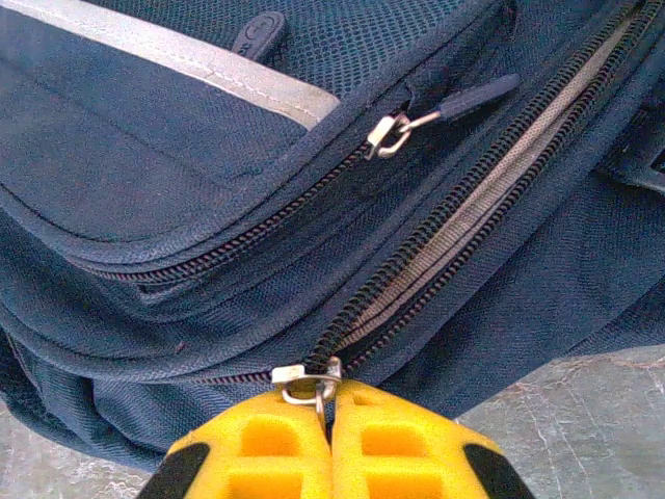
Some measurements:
camera to point <547, 148> distance pls
(in cm) Tell me briefly.
9.9 centimetres.
How far is point <430, 436> from me, looking through this camera in cm? Tell me briefly.
Maybe 6.7 centimetres.
what depth is point <287, 267> at
(in cm) Answer in a sentence.
It's about 9.9 centimetres away.
